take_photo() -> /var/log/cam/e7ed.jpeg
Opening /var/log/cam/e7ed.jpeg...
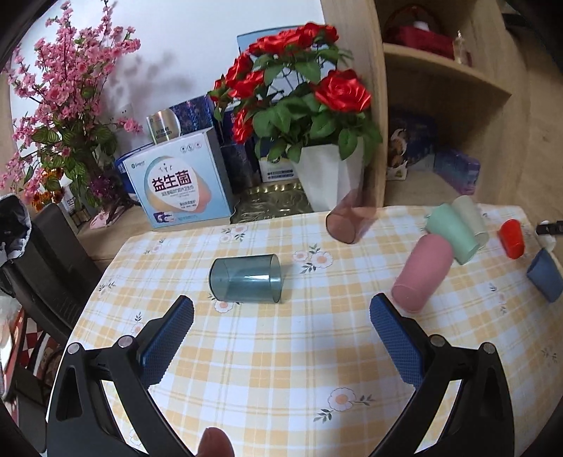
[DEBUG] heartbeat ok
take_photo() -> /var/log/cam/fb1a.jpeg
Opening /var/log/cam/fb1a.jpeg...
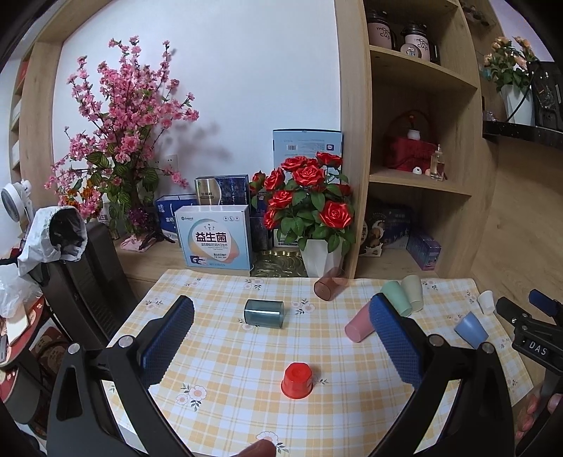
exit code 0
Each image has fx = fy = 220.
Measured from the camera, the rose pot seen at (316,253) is 0.652 m away.
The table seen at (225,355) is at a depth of 0.436 m.
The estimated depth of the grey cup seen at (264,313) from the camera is 0.499 m.
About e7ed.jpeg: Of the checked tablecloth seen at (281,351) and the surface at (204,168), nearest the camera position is the checked tablecloth seen at (281,351).
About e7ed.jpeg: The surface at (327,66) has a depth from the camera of 0.473 m.
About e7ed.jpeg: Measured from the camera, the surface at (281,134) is 0.362 m away.
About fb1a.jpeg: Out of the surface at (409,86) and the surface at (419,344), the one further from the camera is the surface at (409,86).
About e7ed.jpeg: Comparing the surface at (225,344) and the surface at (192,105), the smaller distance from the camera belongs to the surface at (225,344).
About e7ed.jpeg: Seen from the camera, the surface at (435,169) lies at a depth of 0.622 m.
